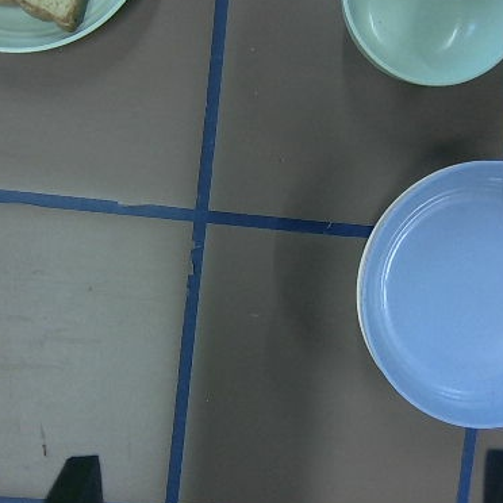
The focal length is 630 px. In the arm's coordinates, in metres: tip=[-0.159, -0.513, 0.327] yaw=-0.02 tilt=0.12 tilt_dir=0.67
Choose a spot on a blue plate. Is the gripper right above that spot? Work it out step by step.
Blue plate: pixel (487, 276)
Spot straight below the gripper: (220, 299)
Offset right in the picture ≈ 0.216 m
Offset up in the picture ≈ 0.012 m
Picture right, in the arm's axes = (cos(yaw), sin(yaw)) = (cos(-0.02), sin(-0.02)) = (1.000, -0.020)
Picture up, in the arm's axes = (-sin(yaw), cos(yaw)) = (0.020, 1.000)
Move = offset right × picture right + offset up × picture up = 0.216 × (1.000, -0.020) + 0.012 × (0.020, 1.000) = (0.216, 0.008) m
New position = tip + move = (-0.159, -0.513) + (0.216, 0.008) = (0.057, -0.505) m
Distance to move = √(0.216² + 0.008²) = 0.216 m
Lined up (within 0.02 m)? 0.216 ≥ 0.02, so no
